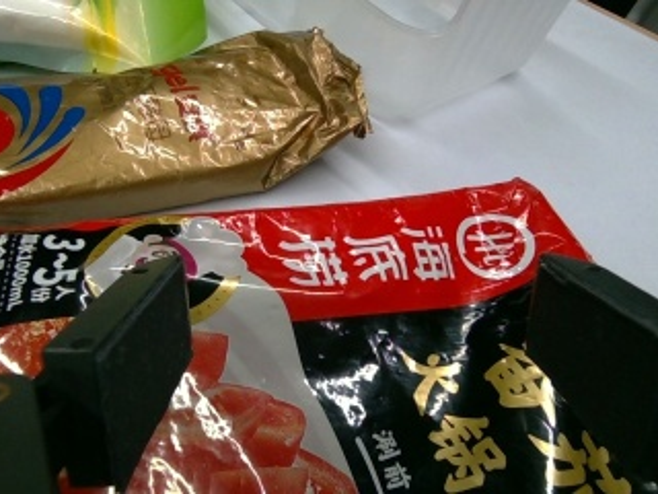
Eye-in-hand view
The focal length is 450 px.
Q1. How far does the red packet near <399, 256> lie from the point of view of this shot (cm)?
A1. 14.1 cm.

Q2. Am I right that the gold packet near <140, 124> is closer to the camera than pixel <107, 258>, or not?
A2. No.

Q3. Can you tell how far pixel <278, 346> is from the camera (cm)?
A3. 11.7 cm.

Q4. I need to know: is pixel <325, 418> over 6 cm from the camera?
A4. Yes.

